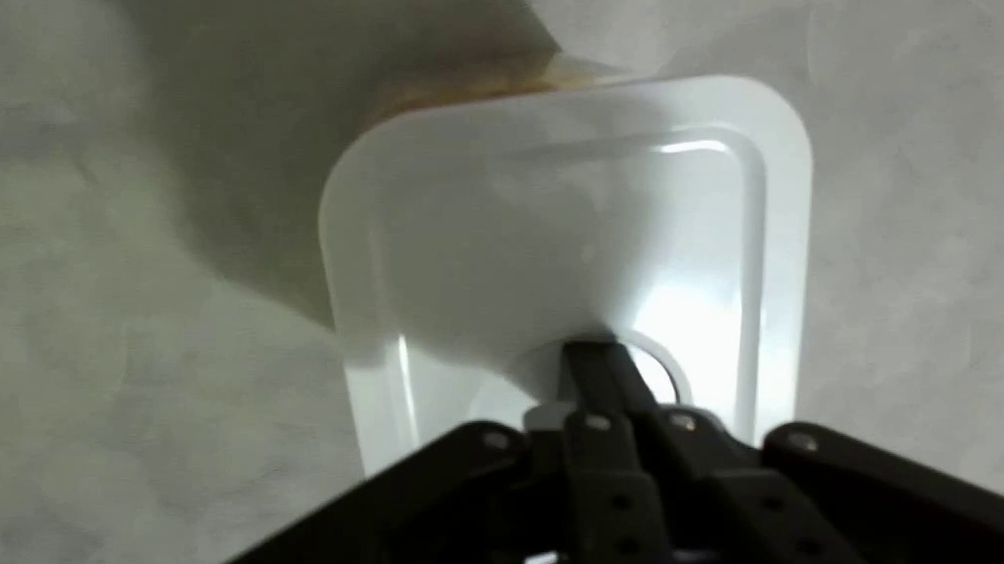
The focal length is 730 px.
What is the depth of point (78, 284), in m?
0.313
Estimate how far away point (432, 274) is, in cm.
16.1
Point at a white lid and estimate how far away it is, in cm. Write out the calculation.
Location: (520, 217)
Opposite edges: (328, 284), (807, 254)
Span in pixels = sqrt((807 - 328)^2 + (284 - 254)^2) = 480 px
Real span: about 10.7 cm
Depth = focal length * real span / span in pixels = 730 * 10.7 / 480 = 16.3 cm
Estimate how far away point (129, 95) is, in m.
0.284
